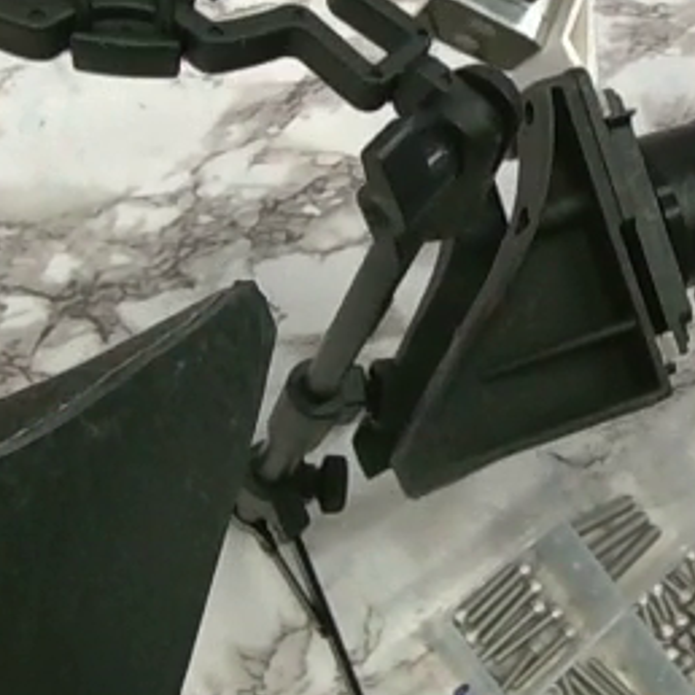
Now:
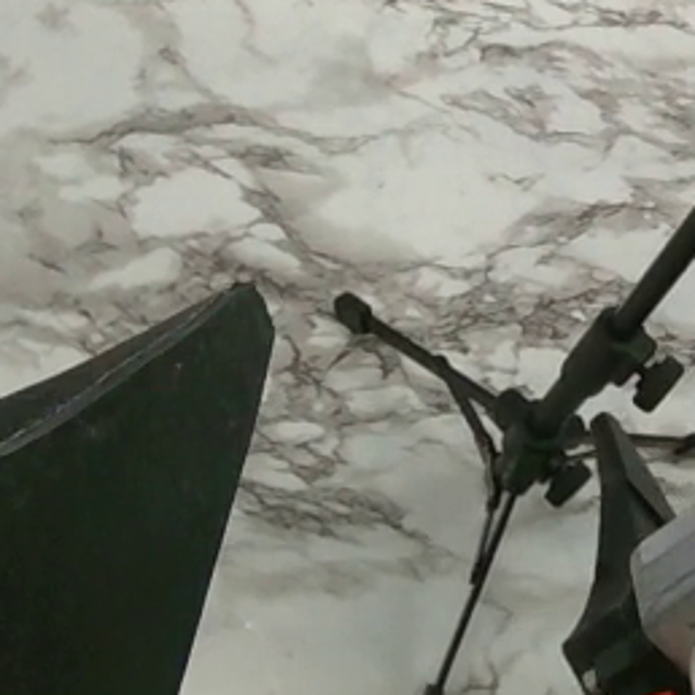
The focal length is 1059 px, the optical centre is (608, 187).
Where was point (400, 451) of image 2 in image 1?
hidden
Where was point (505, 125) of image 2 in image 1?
hidden
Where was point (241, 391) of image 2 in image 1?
on the gripper
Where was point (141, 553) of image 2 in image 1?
on the gripper
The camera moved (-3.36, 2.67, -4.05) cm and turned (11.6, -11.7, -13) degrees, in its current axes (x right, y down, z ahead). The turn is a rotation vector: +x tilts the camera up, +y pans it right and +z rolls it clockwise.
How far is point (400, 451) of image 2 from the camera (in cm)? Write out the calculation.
Match in image 1: hidden, so can't triangulate
Estimated depth ≈ 48.0 cm
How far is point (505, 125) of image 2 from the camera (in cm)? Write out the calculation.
Match in image 1: hidden, so can't triangulate
Estimated depth ≈ 61.7 cm
